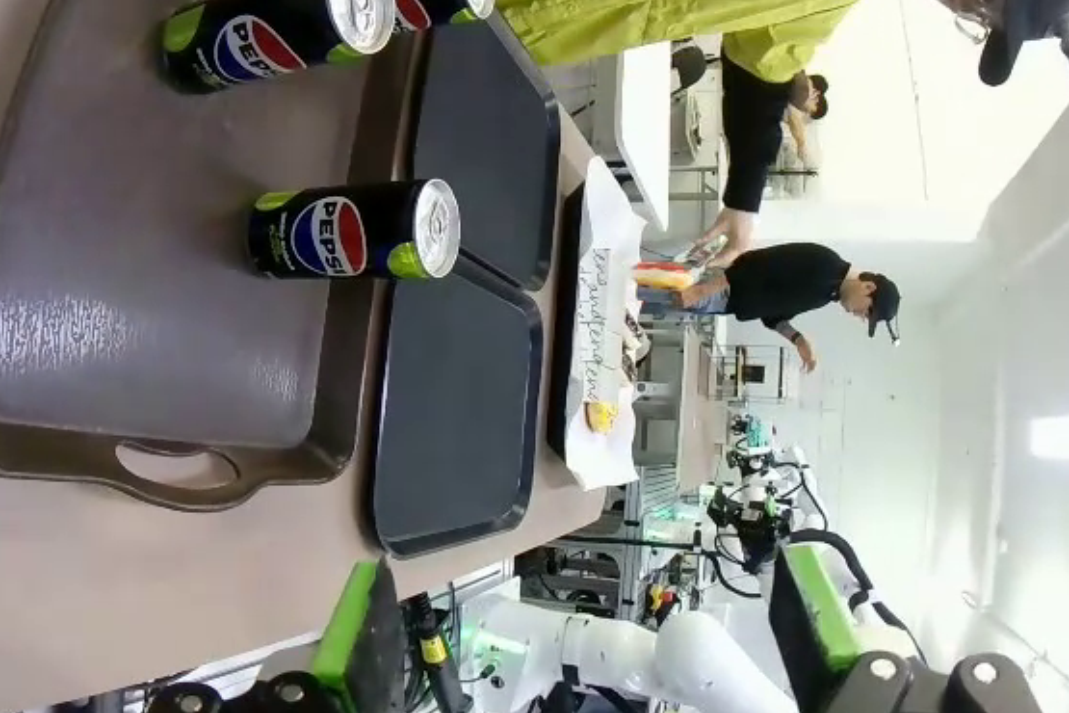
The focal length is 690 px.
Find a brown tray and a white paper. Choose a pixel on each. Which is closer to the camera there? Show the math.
Brown tray: pixel (120, 322), depth ≈ 27.9 cm
White paper: pixel (599, 457), depth ≈ 96.7 cm
Compare the depths: 27.9 < 96.7
Closer: brown tray
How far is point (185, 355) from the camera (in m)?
0.32
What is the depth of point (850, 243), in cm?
437.8
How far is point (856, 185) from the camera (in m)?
4.12
